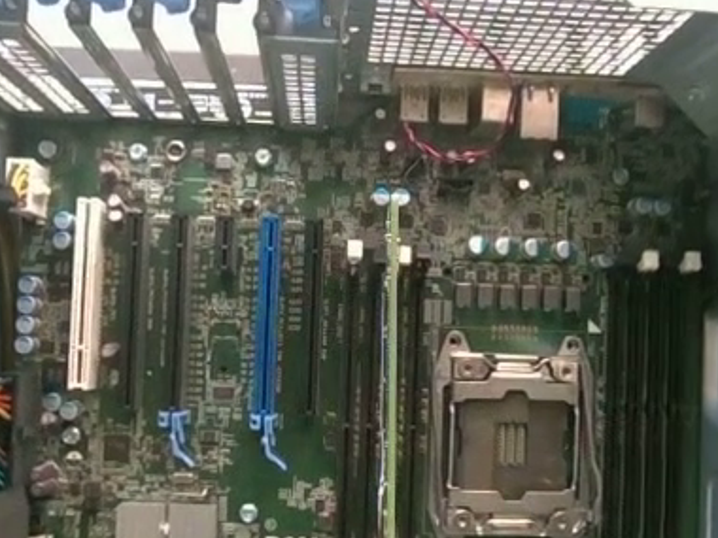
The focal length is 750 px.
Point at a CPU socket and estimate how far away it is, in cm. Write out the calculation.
Pixel: (514, 463)
Endpoints: (513, 536), (516, 355)
Size in pixels = √((516 - 513)² + (536 - 355)²) = 181 px
True size ≈ 8.4 cm
Depth = focal length · true size / size in pixels = 750 · 8.4 / 181 = 34.8 cm
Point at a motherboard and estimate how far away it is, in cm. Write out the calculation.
Pixel: (335, 355)
Endpoints: (41, 419), (696, 390)
Size in pixels = √((696 - 41)² + (419 - 390)²) = 656 px
True size ≈ 30.5 cm
Depth = focal length · true size / size in pixels = 750 · 30.5 / 656 = 34.9 cm
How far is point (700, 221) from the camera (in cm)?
36.1
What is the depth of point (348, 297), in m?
0.350
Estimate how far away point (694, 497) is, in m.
0.354
